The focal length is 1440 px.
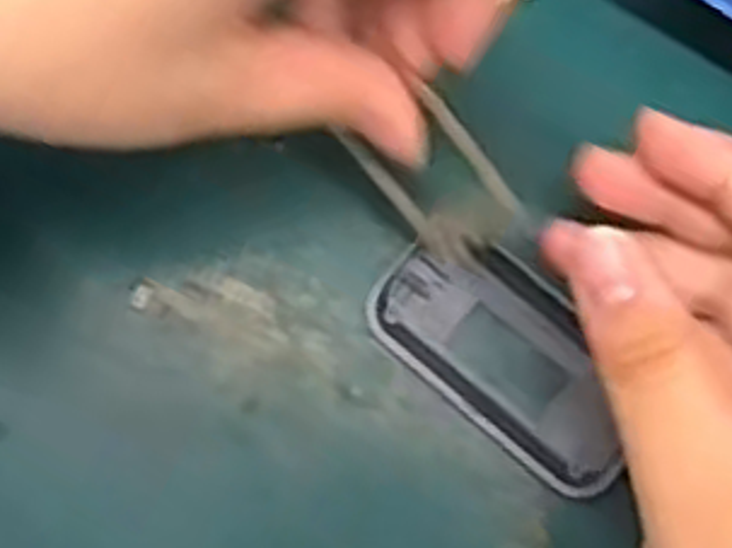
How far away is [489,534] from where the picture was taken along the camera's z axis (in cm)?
37.4

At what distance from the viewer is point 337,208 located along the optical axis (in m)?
0.380

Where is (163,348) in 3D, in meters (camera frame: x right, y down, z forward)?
(-0.053, 0.020, 0.375)

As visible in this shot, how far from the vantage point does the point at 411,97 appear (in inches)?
11.83

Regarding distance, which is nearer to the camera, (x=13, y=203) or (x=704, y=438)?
(x=704, y=438)

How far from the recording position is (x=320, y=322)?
37.6cm

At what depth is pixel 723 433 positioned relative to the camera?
0.906 ft

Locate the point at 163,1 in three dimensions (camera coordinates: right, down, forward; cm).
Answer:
(-3.5, -4.7, 24.6)

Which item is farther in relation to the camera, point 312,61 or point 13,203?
point 13,203

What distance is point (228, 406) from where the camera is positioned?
37.4 centimetres

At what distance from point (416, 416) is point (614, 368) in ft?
0.332

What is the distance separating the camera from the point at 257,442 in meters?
0.374

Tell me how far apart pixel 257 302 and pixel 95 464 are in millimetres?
59

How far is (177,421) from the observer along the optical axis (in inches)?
14.69

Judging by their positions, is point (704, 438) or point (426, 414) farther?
point (426, 414)

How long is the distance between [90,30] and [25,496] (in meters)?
0.161

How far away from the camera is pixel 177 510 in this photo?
370 mm

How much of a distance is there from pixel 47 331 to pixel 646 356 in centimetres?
16.6

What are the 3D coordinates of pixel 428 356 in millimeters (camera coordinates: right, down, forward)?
(16, 21, 371)

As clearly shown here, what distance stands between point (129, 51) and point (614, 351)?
0.358 ft

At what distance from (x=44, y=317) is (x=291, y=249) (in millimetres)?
67
